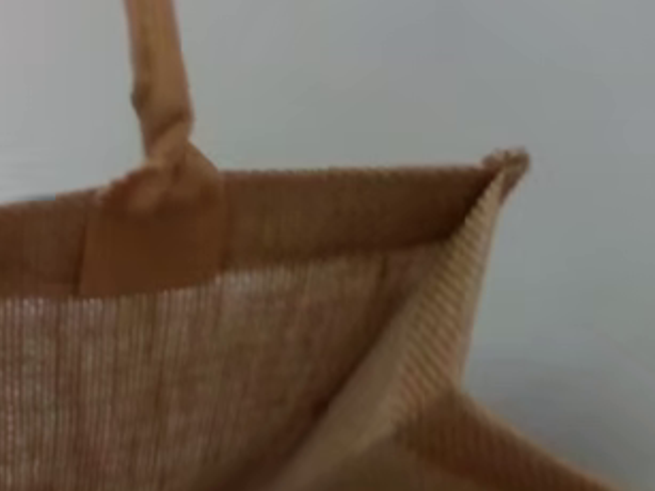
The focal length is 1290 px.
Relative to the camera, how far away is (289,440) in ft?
1.374

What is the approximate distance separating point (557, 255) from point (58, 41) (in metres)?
0.320

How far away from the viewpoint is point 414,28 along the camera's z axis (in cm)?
51.3

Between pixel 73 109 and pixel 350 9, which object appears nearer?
pixel 350 9

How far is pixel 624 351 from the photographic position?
475 mm

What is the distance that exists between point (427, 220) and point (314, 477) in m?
0.086

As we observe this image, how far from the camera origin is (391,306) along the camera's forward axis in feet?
1.324

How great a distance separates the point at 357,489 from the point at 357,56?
0.683 feet

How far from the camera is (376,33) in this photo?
1.730 feet

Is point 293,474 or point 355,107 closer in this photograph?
point 293,474

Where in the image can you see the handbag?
(3, 434)

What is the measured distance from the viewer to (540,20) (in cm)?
47.3

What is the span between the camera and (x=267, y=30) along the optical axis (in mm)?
570

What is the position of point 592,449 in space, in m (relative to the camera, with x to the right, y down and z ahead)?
(0.098, 0.076, 0.492)

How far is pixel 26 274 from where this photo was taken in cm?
35.7

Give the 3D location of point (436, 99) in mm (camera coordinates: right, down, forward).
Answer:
(42, -57, 511)

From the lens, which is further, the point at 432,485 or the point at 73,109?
the point at 73,109

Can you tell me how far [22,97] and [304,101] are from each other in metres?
0.225
